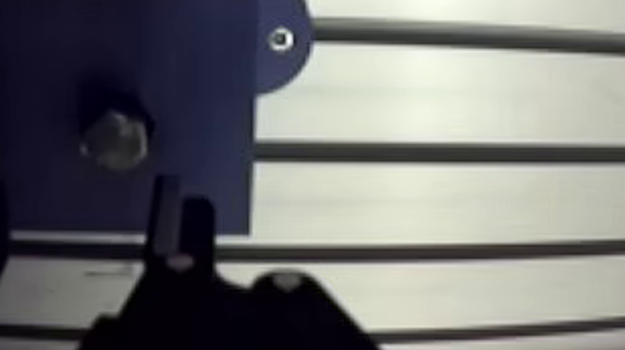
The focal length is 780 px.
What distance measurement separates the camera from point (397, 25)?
0.28 m

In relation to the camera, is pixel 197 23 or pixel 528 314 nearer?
pixel 197 23

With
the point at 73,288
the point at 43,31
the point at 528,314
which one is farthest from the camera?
the point at 528,314

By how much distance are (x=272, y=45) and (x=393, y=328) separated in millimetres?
158

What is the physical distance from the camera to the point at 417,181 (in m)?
0.31

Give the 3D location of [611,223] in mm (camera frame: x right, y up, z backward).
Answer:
(137, -23, -335)

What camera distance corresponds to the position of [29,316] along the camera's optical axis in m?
0.33

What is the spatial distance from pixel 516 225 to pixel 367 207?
69 mm

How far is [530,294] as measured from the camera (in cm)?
35.3

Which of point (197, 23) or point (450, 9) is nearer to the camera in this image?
point (197, 23)

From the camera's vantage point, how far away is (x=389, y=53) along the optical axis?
27.8 centimetres

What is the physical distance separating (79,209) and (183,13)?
0.218 feet

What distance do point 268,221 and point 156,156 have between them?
0.11m

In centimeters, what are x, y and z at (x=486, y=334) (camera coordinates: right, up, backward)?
(8.5, -7.8, -36.7)

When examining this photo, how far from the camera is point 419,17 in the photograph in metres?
0.27

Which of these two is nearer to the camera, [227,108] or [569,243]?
[227,108]

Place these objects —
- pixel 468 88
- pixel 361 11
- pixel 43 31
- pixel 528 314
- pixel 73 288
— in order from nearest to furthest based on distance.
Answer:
pixel 43 31, pixel 361 11, pixel 468 88, pixel 73 288, pixel 528 314

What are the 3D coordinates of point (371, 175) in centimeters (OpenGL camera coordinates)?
(2.3, 0.0, -30.6)

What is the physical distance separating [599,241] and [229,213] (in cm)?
20.1

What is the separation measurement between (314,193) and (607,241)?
0.481ft

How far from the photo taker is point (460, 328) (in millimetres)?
364

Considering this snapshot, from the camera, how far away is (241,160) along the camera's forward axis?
8.38 inches

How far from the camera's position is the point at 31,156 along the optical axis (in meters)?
0.20
